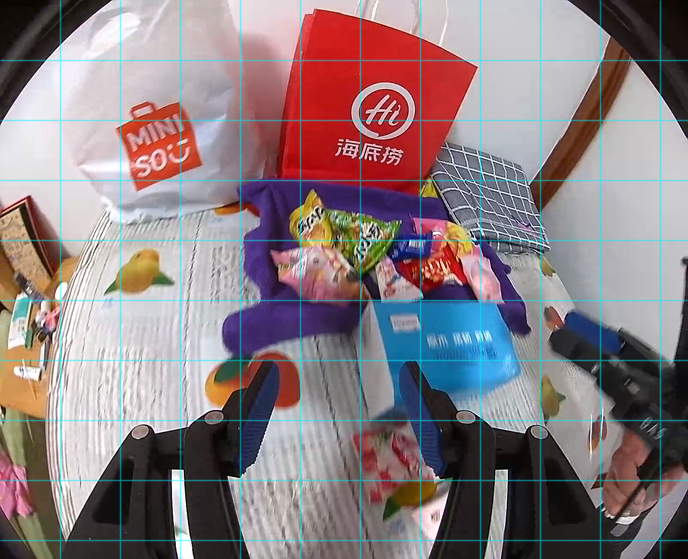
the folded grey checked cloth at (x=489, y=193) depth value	439 millimetres
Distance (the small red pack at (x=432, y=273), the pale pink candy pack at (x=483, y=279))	70 millimetres
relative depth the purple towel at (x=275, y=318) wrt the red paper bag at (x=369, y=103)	-45 millimetres
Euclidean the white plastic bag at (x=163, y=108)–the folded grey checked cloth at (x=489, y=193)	549 millimetres
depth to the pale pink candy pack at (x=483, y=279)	287 millimetres
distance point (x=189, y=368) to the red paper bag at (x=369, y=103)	343 millimetres
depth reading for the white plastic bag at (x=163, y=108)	163 millimetres
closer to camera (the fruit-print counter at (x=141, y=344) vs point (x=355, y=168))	the fruit-print counter at (x=141, y=344)
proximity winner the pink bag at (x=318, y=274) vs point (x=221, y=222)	the pink bag at (x=318, y=274)
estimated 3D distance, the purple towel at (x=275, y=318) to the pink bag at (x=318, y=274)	54 millimetres
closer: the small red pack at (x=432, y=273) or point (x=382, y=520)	point (x=382, y=520)
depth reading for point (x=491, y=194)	441 millimetres
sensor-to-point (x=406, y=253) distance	301 millimetres
